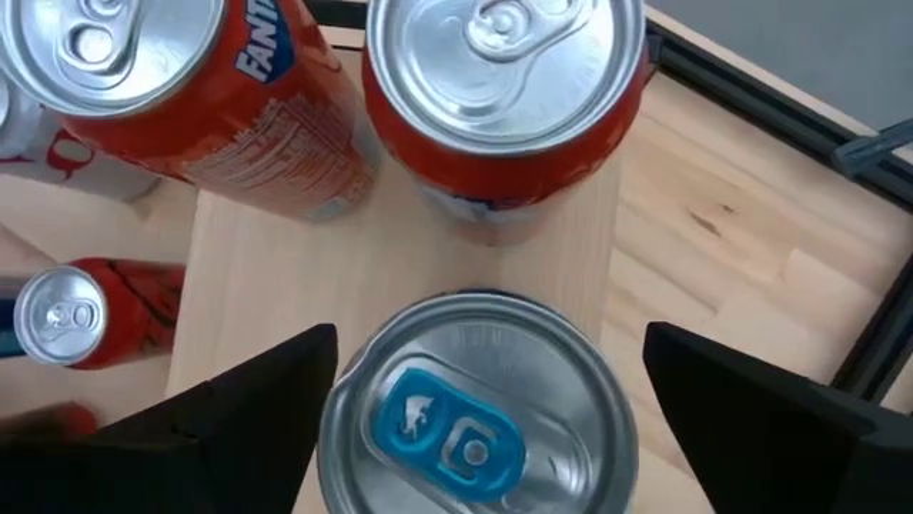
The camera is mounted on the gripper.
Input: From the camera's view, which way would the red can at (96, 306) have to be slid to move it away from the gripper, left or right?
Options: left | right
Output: left
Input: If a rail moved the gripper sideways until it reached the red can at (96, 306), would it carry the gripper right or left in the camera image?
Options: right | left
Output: left
